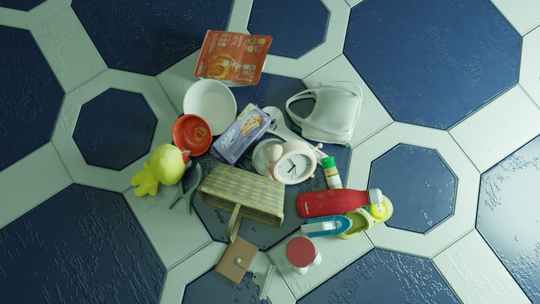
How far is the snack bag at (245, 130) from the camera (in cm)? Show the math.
Opposite edges: (262, 110), (219, 158)
Actual size across the line of sight ≈ 19.6 cm
Apparent size = sqrt((262 - 219)^2 + (158 - 110)^2) = 64 px
Focal length ≈ 390 px
Distance = focal length * actual size / apparent size = 390 * 19.6 / 64 = 119.4 cm
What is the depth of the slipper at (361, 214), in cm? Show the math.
Opposite edges: (336, 235), (393, 208)
Actual size across the line of sight ≈ 18.2 cm
Apparent size = sqrt((393 - 336)^2 + (235 - 208)^2) = 63 px
Distance = focal length * actual size / apparent size = 390 * 18.2 / 63 = 112.7 cm
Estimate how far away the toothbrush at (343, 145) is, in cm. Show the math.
Opposite edges: (289, 126), (350, 146)
Actual size across the line of sight ≈ 19.8 cm
Apparent size = sqrt((350 - 289)^2 + (146 - 126)^2) = 64 px
Distance = focal length * actual size / apparent size = 390 * 19.8 / 64 = 120.7 cm
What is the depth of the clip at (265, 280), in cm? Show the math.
Opposite edges: (271, 264), (260, 300)
Actual size across the line of sight ≈ 10.9 cm
Apparent size = sqrt((271 - 260)^2 + (300 - 264)^2) = 38 px
Distance = focal length * actual size / apparent size = 390 * 10.9 / 38 = 111.9 cm
